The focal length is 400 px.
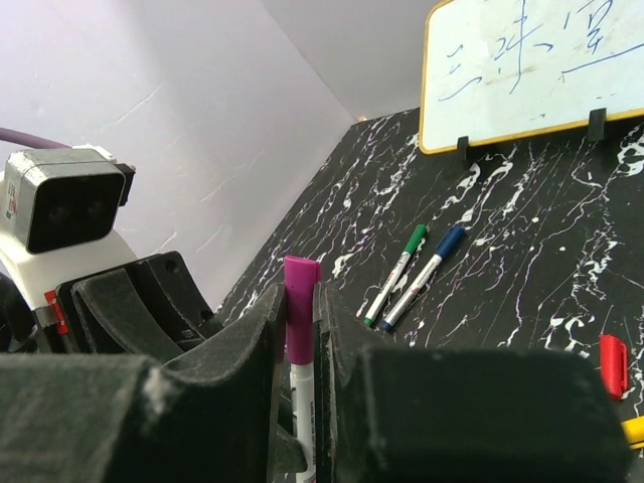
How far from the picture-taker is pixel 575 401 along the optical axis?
0.03 metres

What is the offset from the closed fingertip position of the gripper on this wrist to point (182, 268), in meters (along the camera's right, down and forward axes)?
(-0.065, -0.005, 0.056)

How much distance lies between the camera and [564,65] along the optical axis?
410 mm

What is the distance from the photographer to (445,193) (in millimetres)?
507

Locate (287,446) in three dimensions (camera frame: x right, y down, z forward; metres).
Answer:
(-0.014, 0.079, 0.155)

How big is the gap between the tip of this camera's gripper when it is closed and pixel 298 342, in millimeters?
19

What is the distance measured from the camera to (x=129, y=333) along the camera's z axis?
16.7cm

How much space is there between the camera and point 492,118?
1.537 ft

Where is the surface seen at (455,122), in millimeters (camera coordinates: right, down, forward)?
(171, -159, 509)

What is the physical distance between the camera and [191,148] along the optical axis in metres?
0.72

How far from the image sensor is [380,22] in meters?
0.65

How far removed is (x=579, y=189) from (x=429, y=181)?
0.20 m

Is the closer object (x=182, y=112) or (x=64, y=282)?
(x=64, y=282)

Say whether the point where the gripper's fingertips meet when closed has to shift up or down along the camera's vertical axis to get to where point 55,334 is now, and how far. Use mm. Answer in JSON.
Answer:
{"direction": "down", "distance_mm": 22}

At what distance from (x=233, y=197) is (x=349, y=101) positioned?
330mm

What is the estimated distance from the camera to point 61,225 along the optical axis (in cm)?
17.6

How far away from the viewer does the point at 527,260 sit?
0.36 m

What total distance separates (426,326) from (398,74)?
20.05 inches

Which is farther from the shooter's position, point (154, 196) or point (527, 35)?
point (154, 196)

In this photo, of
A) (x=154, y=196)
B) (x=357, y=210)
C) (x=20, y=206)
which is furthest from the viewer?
(x=154, y=196)

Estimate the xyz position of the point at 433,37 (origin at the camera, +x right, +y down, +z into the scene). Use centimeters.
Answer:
(15.4, -29.0, 54.9)

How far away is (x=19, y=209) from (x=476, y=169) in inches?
18.49

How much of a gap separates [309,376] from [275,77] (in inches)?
29.73

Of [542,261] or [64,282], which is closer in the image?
[64,282]

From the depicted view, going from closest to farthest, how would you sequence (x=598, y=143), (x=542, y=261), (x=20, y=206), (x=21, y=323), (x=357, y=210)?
(x=20, y=206)
(x=21, y=323)
(x=542, y=261)
(x=598, y=143)
(x=357, y=210)

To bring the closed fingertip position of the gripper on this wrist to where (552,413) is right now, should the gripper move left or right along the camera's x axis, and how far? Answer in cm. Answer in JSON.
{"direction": "right", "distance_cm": 2.6}

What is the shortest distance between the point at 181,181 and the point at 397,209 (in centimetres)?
39.8
